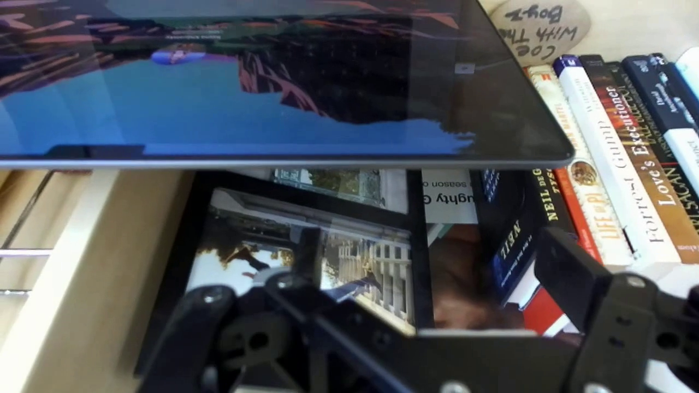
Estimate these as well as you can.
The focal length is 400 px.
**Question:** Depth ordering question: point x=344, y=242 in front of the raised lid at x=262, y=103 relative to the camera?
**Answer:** No.

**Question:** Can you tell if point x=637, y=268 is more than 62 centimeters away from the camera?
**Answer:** No.

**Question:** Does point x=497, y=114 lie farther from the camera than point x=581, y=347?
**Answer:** Yes.

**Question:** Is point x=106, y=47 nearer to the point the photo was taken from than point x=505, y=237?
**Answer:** Yes.

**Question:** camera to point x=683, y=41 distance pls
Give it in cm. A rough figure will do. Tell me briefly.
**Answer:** In camera coordinates, point x=683, y=41 has a depth of 36 centimeters.

